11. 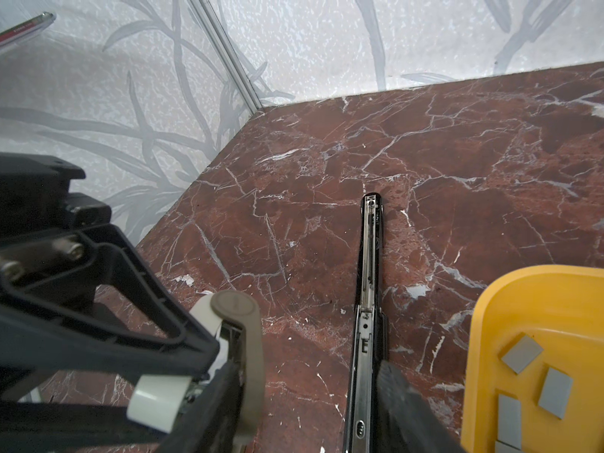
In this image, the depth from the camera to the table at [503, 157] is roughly 12.0 in.
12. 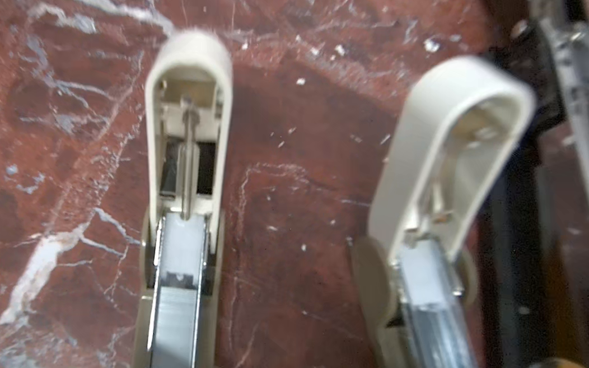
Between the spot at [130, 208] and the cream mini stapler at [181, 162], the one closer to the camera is the cream mini stapler at [181, 162].
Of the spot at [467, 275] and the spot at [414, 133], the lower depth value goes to the spot at [414, 133].
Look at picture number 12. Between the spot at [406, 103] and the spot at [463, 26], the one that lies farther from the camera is the spot at [463, 26].
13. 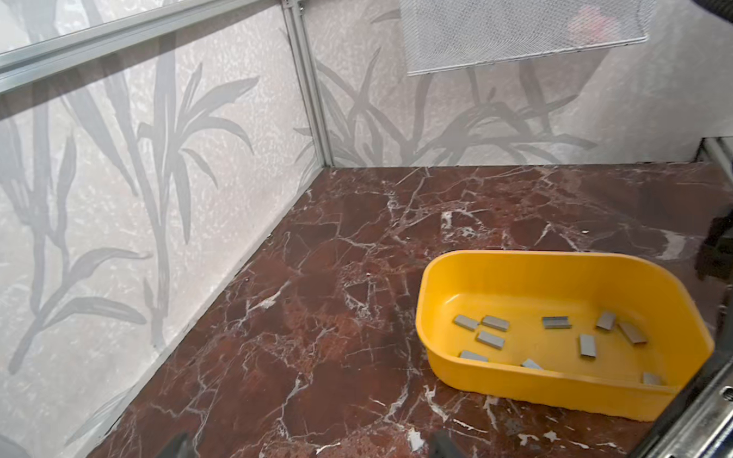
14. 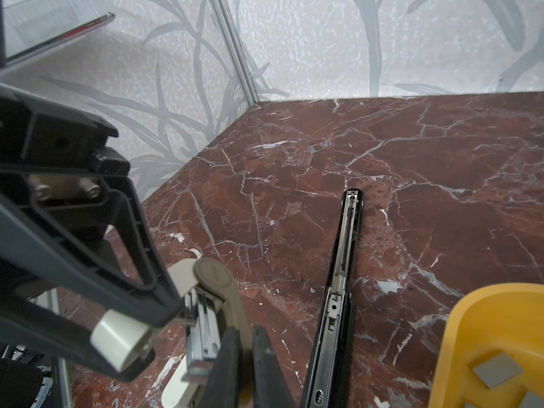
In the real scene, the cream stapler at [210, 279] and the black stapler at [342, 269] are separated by 7.0 in, point to point.
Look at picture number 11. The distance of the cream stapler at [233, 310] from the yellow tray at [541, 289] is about 8.0 in.
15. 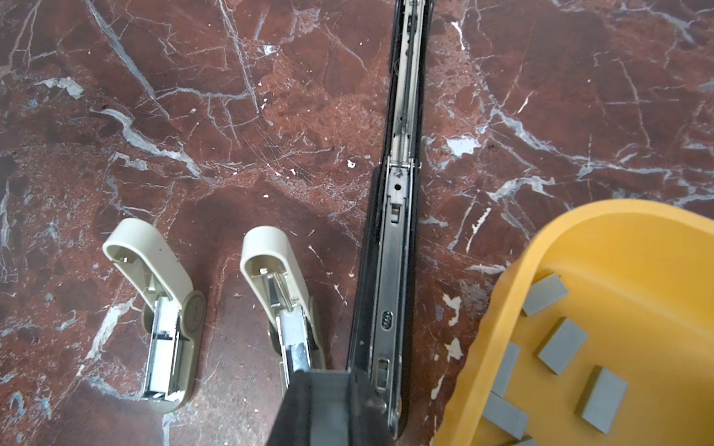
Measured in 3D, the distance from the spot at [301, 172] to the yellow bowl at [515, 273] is 5.7 in.
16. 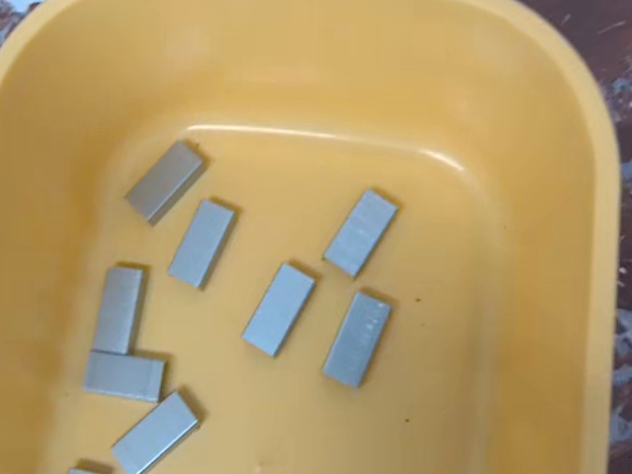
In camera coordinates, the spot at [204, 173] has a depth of 9.2 in.
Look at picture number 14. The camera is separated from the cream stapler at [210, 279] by 4.7 in.
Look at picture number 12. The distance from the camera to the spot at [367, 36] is 7.7 in.
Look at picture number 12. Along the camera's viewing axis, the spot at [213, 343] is 4.9 in out.
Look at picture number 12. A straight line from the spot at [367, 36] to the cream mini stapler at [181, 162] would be 4.9 in long.
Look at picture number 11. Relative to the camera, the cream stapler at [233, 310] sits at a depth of 5.1 in.
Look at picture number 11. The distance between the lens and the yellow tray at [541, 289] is 6.7 in.
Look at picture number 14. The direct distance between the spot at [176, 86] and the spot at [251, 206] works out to 17.2 in.
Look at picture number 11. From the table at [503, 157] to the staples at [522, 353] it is 8.6 in.
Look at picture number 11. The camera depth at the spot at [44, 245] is 3.6 in.
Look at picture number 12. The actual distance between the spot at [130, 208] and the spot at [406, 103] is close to 4.0 in.
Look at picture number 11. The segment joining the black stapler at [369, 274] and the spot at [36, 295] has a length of 9.1 in.
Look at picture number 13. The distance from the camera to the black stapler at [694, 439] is 8.6 in.
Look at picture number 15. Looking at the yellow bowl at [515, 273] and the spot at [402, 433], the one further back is the spot at [402, 433].
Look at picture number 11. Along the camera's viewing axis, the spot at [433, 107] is 16.3 in out.
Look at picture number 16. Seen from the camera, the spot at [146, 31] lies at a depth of 7.9 in.
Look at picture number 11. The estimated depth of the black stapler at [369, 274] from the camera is 10.1 in.
